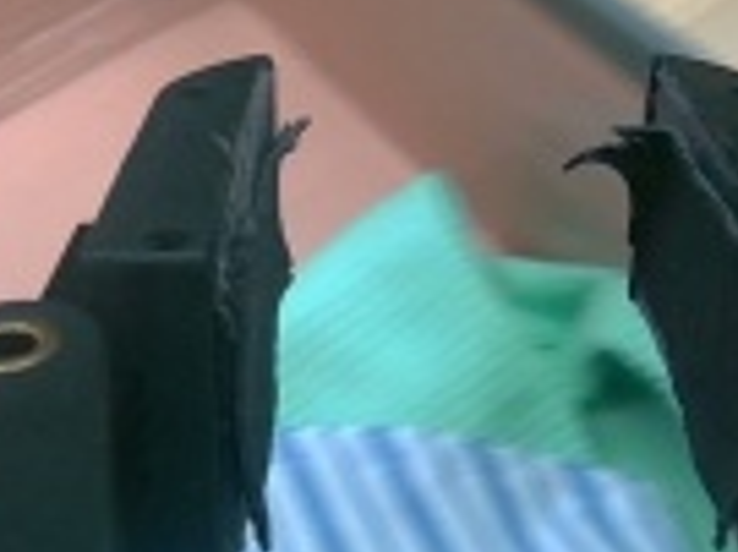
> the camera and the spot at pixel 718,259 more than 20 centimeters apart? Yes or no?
no
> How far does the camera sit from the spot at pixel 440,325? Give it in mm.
227 millimeters
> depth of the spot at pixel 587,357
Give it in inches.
8.8 inches
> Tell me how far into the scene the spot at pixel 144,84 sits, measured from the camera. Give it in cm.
30.6 centimeters
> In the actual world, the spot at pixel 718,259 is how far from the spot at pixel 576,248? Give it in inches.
5.8 inches
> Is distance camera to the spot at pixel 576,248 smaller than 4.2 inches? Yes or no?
no
